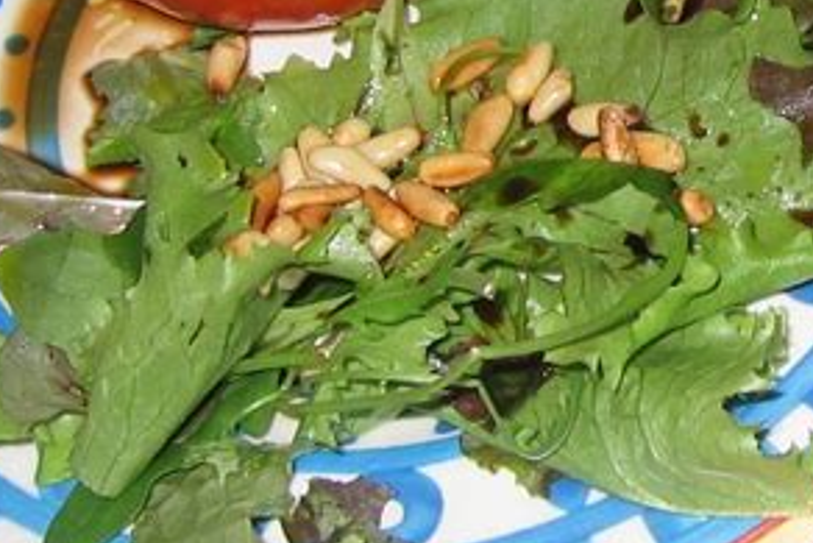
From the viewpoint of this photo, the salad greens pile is 52 cm away.
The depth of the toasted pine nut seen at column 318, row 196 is 53 cm.
